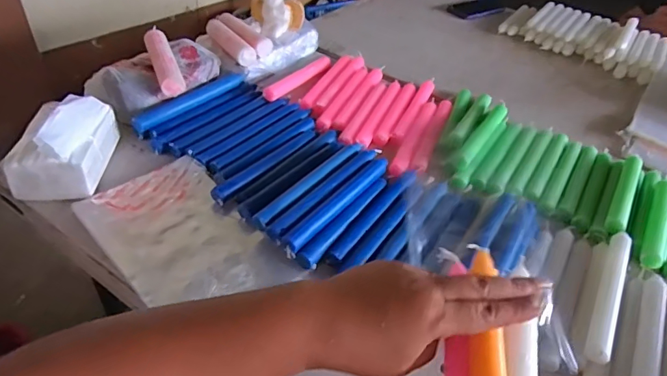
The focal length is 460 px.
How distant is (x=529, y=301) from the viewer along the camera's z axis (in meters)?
0.297

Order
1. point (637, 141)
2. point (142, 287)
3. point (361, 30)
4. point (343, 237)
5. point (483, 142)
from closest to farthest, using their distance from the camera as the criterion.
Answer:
1. point (142, 287)
2. point (343, 237)
3. point (483, 142)
4. point (637, 141)
5. point (361, 30)

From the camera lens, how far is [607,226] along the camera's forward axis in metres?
0.587

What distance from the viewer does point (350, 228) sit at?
1.774 feet

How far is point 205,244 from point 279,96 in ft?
1.037

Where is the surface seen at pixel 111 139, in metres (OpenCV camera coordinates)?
(-0.300, -0.065, 0.617)

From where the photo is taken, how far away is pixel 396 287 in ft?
0.941

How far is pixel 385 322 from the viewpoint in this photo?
0.908 feet

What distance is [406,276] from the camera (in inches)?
11.54

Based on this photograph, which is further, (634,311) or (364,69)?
(364,69)

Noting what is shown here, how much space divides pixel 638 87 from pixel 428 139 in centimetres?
56.8

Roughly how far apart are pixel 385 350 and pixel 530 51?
3.166 feet

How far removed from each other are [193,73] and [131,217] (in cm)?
27.3

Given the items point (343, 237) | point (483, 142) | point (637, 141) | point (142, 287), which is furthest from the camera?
point (637, 141)

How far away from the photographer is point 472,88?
2.942 feet

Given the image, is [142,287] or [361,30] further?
[361,30]

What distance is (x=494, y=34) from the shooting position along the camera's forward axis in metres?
1.097

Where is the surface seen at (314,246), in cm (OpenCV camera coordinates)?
(-2.1, 6.5, 50.7)

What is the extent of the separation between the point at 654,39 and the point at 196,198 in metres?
1.124

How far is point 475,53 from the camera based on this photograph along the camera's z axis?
1000mm

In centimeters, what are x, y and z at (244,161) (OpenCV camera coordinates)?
(-12.2, -3.7, 62.4)

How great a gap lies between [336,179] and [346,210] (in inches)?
1.90
